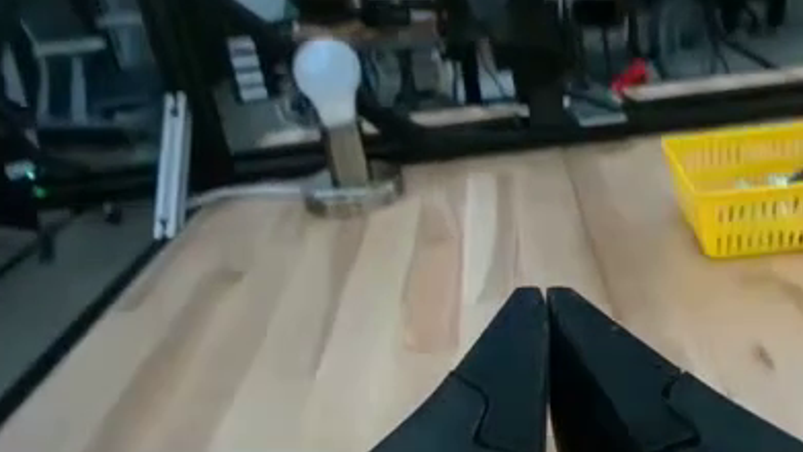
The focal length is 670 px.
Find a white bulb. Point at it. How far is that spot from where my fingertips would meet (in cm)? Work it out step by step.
Where the fingertips would meet: pixel (557, 323), depth ~ 10.9 cm
White bulb: pixel (325, 62), depth ~ 58.5 cm
Ahead = object depth - fingertip depth = 58.5 - 10.9 = 47.6 cm
Right of the fingertips ~ -15.7 cm
Down from the fingertips ~ -14.6 cm
Total distance = sqrt(ahead**2 + right**2 + down**2) = sqrt(47.6**2 + (-15.7)**2 + (-14.6)**2) = 52.2 cm
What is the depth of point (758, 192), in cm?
42.9
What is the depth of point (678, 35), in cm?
355.9
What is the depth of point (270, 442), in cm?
35.5
